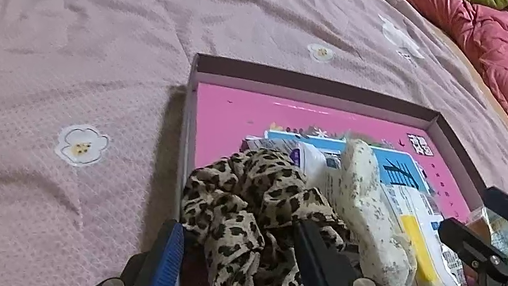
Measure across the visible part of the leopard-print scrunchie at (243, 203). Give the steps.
True span ~ 6.0 cm
Edges: (208, 275), (318, 191)
Apparent span = sqrt((318 - 208)**2 + (275 - 191)**2) = 138 px
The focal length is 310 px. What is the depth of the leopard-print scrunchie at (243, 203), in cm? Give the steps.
Depth = focal length * true span / apparent span = 310 * 6.0 / 138 = 13.5 cm
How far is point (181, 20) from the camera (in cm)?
31.6
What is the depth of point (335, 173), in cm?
15.5
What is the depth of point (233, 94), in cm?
26.5
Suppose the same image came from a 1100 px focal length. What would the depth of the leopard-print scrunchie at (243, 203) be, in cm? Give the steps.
Depth = focal length * true span / apparent span = 1100 * 6.0 / 138 = 47.8 cm
